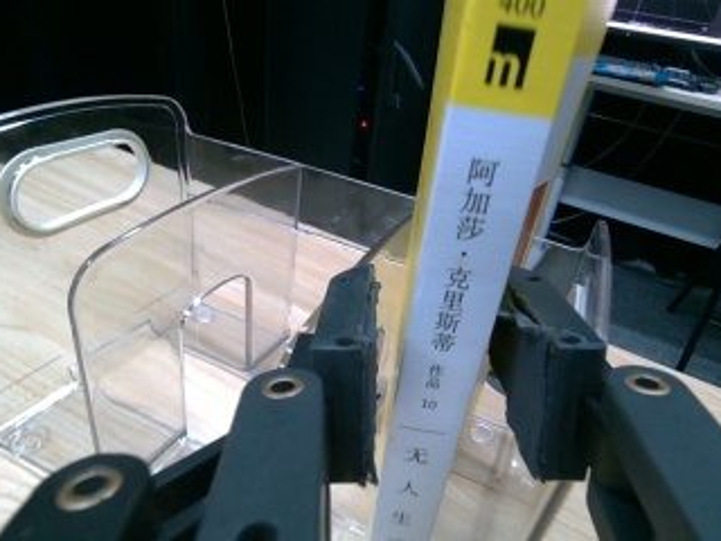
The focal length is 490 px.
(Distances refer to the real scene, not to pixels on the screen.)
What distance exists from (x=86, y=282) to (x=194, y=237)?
5.3 cm

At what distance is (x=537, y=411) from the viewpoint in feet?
0.24

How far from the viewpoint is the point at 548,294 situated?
8.6 cm

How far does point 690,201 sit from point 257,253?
6.014ft

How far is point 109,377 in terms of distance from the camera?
0.21 metres

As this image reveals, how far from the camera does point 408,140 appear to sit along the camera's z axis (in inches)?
66.75

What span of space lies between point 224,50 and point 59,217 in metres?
1.33

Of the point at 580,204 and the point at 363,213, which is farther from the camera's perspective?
the point at 580,204

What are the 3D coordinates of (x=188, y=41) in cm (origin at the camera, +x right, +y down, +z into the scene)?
(-46.4, -62.2, 135.8)

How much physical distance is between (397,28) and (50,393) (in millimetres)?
1448

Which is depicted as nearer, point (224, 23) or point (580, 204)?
point (224, 23)

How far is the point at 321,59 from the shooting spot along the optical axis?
58.22 inches

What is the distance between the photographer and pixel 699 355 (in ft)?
4.86

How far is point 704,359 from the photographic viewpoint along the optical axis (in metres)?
1.46

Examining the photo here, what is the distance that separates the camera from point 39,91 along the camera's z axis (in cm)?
121.4

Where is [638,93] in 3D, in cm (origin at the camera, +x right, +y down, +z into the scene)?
(70.1, -44.5, 117.9)

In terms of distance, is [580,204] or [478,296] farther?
[580,204]
